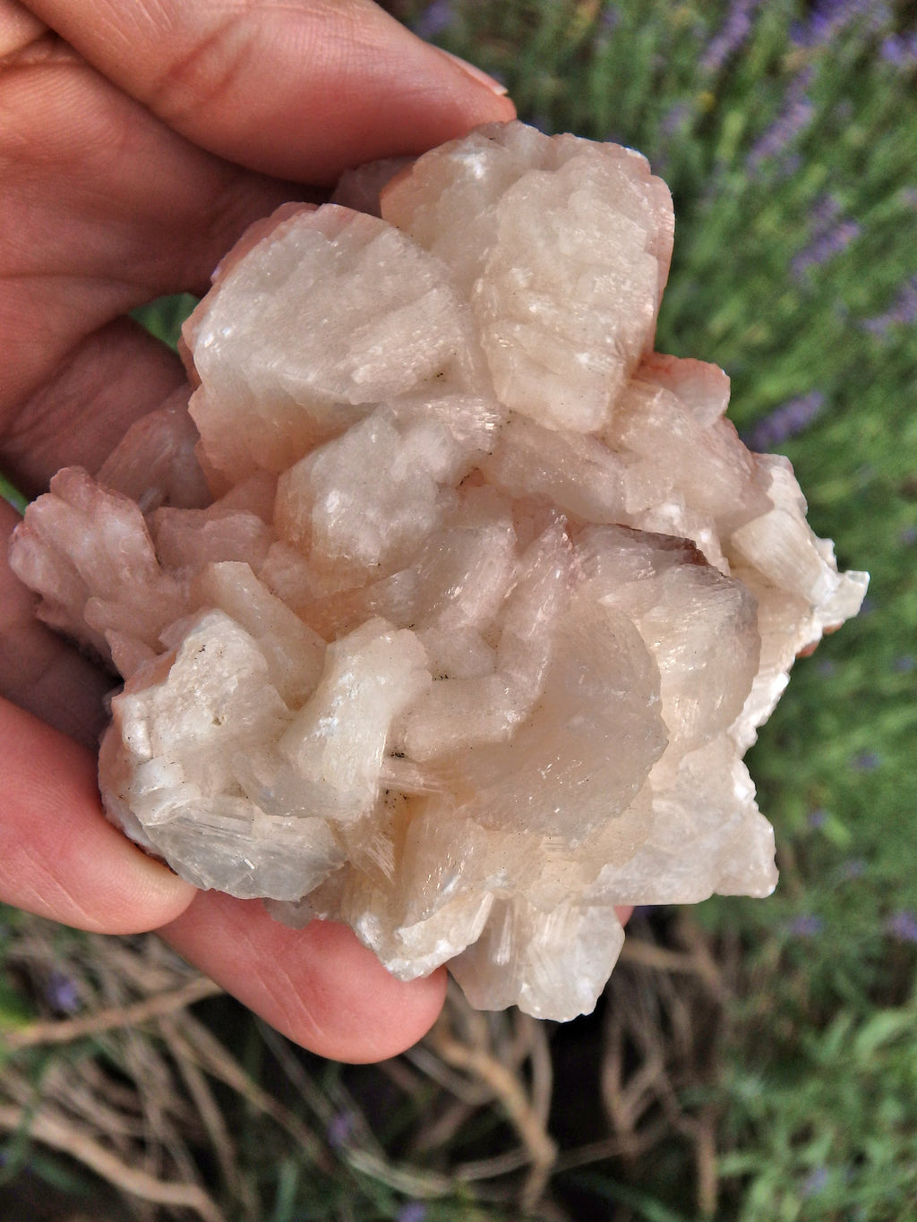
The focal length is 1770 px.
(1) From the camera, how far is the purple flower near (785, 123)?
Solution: 19.4 inches
